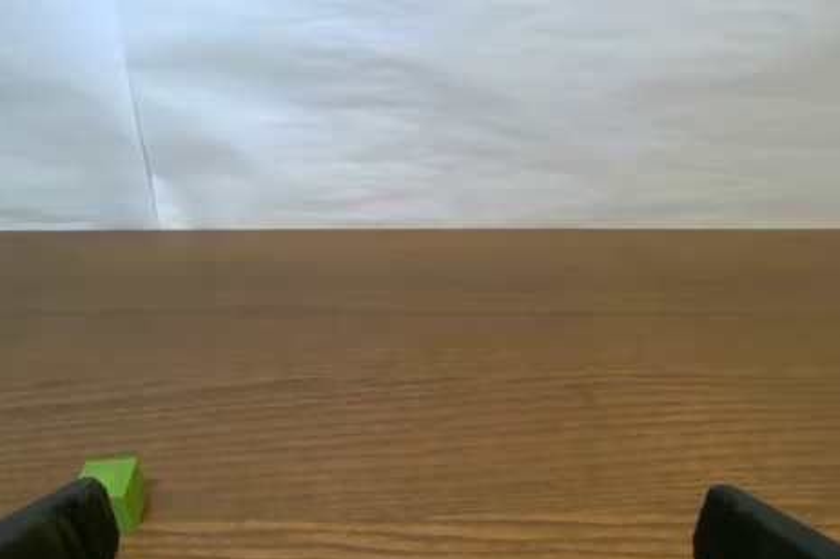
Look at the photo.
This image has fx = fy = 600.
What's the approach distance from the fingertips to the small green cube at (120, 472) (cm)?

15.6 centimetres

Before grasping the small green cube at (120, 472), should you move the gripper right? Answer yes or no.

No

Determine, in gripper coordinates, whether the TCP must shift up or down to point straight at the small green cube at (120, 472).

Down

